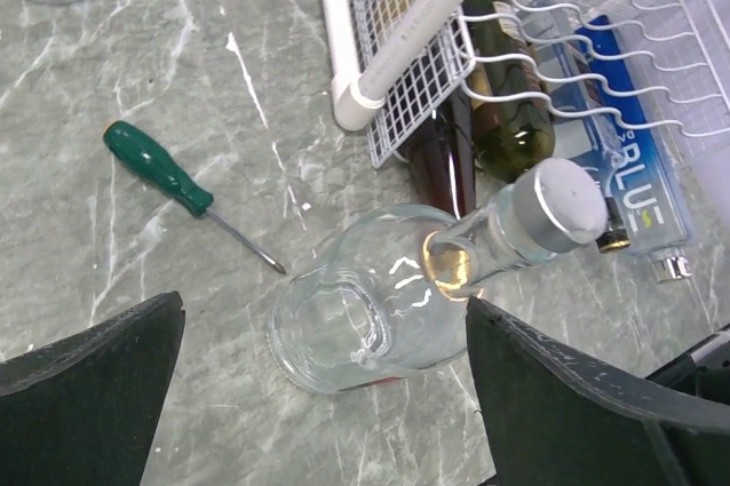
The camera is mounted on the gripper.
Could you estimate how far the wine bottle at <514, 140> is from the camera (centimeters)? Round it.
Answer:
approx. 45 centimetres
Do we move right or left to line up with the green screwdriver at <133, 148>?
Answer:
left
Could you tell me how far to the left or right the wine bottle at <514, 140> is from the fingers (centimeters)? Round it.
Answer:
16 centimetres right
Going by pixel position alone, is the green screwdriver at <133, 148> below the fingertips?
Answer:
no
